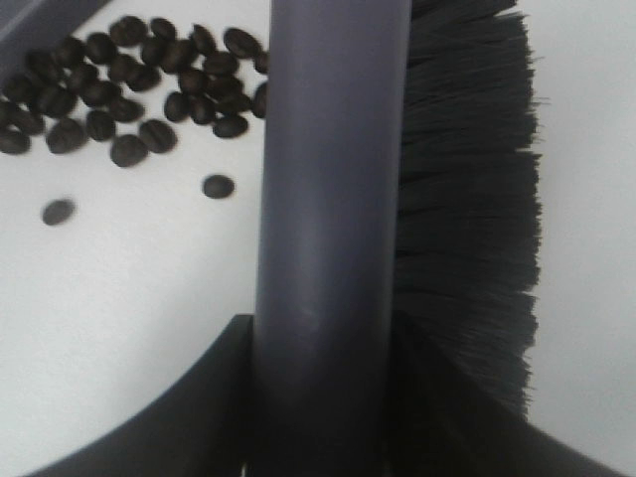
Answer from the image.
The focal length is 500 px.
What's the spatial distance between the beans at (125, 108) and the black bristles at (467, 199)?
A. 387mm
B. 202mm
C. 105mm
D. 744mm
C.
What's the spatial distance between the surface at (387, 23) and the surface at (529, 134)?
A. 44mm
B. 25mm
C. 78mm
C.
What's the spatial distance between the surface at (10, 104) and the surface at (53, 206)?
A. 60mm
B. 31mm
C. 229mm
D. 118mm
B.
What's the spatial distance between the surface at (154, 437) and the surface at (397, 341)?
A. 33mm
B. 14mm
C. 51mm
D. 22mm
C.
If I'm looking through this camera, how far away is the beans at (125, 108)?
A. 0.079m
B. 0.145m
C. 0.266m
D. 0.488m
B.
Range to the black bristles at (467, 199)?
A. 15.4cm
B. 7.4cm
A.
